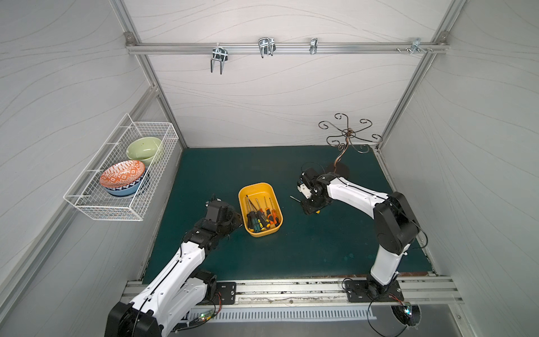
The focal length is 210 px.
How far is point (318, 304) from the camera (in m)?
0.734
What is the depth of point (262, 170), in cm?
115.2
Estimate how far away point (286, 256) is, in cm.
84.6
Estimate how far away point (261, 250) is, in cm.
85.2
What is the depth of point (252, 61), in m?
0.885
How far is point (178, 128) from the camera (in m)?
1.138
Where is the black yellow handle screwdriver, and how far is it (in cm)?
(250, 214), 92.0 cm
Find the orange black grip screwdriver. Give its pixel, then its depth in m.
(275, 220), 0.906 m
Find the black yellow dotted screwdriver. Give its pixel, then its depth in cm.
(263, 219), 89.0 cm
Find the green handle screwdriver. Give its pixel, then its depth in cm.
(253, 217), 90.9 cm
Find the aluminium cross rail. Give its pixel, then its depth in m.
(132, 47), 0.778 m
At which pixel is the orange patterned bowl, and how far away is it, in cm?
(123, 173), 65.1 cm
